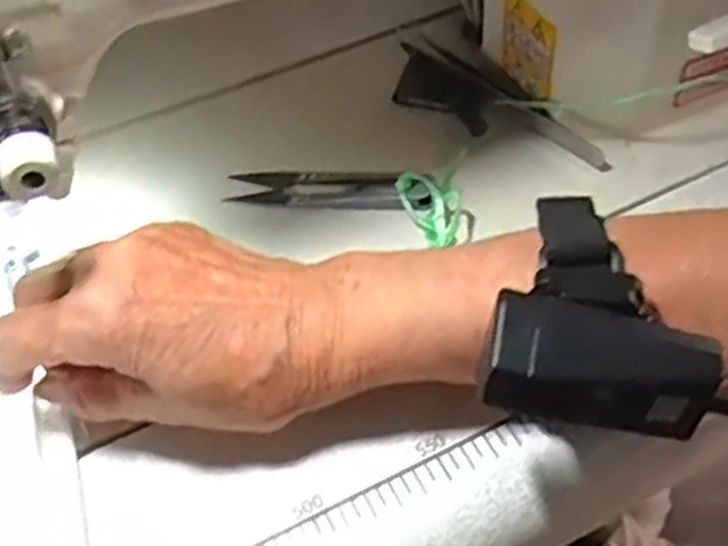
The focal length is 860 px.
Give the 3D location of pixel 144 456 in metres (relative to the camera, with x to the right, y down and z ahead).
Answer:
(-0.083, 0.069, 0.328)

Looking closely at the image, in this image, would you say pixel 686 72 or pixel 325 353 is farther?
pixel 686 72

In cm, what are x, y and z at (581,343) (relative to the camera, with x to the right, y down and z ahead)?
(6.4, 2.1, 24.8)

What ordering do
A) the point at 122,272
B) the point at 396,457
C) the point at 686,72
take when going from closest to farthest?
the point at 122,272
the point at 396,457
the point at 686,72

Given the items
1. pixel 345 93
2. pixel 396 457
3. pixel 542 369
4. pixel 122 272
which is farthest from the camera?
pixel 345 93

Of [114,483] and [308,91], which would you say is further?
[308,91]

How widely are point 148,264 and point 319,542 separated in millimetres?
114

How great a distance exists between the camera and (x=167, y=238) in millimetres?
311

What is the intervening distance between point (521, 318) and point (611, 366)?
0.03 meters

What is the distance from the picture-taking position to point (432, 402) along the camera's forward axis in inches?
12.86

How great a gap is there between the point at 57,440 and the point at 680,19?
305 mm

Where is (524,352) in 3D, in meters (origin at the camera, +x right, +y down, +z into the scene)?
(0.046, 0.023, 0.244)

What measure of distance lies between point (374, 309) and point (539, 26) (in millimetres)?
171

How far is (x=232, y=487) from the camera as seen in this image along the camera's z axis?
318 mm

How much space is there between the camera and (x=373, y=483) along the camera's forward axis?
1.028 feet

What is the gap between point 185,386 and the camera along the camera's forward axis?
0.954 ft

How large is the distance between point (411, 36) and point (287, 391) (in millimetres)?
237

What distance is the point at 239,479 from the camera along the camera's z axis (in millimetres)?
320

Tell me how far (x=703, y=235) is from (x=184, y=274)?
17.9cm

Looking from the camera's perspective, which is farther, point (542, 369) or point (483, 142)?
point (483, 142)

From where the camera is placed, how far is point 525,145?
0.41 metres

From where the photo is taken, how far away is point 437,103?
428 millimetres

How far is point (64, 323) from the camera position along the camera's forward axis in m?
0.28
